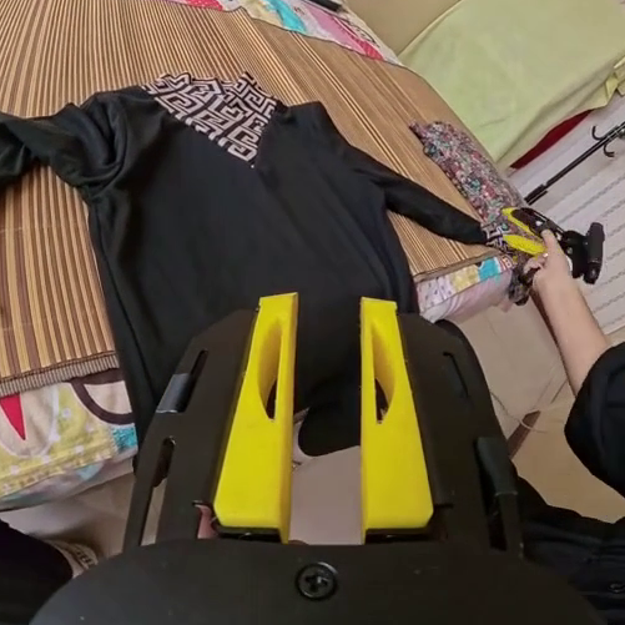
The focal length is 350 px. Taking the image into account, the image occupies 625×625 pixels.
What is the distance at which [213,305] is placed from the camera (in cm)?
32.4

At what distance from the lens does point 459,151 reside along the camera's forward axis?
81.9 centimetres

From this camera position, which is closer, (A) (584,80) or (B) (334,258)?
(B) (334,258)

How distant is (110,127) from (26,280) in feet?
0.685

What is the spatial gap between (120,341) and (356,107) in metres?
0.720

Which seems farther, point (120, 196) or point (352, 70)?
point (352, 70)

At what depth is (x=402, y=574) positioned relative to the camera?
4.6cm

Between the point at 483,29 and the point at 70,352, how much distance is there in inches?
92.71

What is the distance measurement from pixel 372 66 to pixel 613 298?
2043 millimetres

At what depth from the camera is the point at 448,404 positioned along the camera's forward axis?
0.082m

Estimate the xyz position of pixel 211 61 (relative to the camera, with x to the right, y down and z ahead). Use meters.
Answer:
(-0.191, -0.458, 0.536)

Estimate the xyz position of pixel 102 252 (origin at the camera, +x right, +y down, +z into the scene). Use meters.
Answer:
(-0.186, -0.052, 0.278)

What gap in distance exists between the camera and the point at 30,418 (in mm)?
208

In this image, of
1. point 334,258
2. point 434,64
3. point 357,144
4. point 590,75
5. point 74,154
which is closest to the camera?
point 74,154

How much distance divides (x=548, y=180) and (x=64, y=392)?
8.167ft

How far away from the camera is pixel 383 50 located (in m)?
1.091

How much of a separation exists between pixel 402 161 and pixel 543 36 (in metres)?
1.651

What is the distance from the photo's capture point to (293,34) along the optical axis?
2.584ft

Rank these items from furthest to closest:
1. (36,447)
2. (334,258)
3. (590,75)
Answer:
(590,75) > (334,258) > (36,447)

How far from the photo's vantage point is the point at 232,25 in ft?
2.107

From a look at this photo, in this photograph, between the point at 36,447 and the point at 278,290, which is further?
the point at 278,290

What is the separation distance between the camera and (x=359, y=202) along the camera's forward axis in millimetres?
491

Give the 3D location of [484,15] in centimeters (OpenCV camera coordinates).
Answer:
(97.2, -171.1, 143.3)
